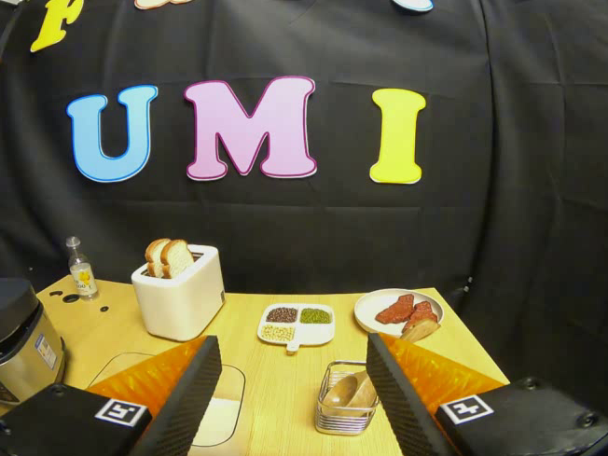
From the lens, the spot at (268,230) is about 841 millimeters away.
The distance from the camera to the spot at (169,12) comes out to 616 millimeters.
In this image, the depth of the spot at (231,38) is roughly 673 millimeters.
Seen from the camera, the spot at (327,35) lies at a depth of 700 millimeters.
